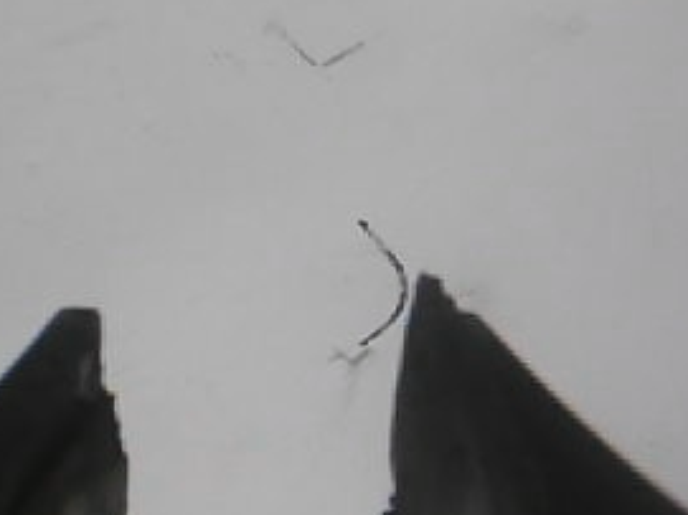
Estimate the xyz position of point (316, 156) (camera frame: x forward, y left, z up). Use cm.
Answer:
(39.5, 0.9, 3.2)

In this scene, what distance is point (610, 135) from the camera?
396 millimetres

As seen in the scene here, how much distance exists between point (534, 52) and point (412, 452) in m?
0.313

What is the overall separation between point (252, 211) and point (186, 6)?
0.088m

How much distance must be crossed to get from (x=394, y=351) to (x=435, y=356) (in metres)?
0.250

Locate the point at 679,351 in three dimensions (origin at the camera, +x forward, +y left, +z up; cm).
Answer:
(36.0, -9.3, -2.5)

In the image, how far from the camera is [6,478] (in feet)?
0.287

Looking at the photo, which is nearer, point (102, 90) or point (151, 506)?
point (151, 506)

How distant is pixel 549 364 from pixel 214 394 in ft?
0.309

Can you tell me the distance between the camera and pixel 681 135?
15.55 inches

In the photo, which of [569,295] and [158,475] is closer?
[158,475]

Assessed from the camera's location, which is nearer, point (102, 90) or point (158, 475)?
point (158, 475)

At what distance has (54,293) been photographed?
0.372 metres

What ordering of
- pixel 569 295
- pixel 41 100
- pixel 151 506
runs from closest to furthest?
pixel 151 506 < pixel 569 295 < pixel 41 100

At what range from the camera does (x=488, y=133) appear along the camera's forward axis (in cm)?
39.7

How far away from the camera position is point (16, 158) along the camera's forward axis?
396 mm

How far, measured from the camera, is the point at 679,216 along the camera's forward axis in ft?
1.250

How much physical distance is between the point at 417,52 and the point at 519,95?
3.7cm

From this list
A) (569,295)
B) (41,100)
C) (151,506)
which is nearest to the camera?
(151,506)

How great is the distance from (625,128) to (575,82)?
23mm

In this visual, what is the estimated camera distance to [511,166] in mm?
391

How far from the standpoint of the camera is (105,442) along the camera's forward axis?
0.111 metres

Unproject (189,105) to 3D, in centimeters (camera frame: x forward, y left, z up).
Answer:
(40.5, 5.1, 5.0)
